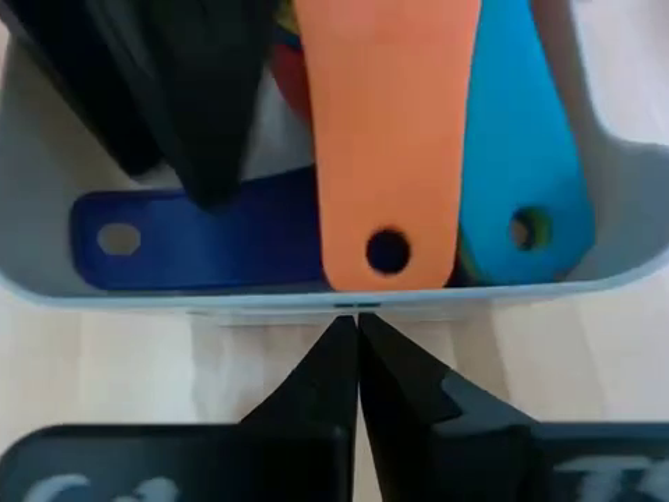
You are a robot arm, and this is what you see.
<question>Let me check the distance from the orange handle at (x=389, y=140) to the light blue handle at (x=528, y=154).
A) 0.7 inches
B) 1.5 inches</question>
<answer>B</answer>
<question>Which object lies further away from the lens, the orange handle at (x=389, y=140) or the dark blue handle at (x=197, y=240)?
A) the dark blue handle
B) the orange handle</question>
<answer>A</answer>
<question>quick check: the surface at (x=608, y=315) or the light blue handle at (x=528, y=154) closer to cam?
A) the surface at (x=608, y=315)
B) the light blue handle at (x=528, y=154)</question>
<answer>B</answer>
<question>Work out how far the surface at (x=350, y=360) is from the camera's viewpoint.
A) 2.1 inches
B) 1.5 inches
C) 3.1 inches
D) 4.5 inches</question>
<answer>C</answer>
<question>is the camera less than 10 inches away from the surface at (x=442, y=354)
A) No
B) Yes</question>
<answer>B</answer>
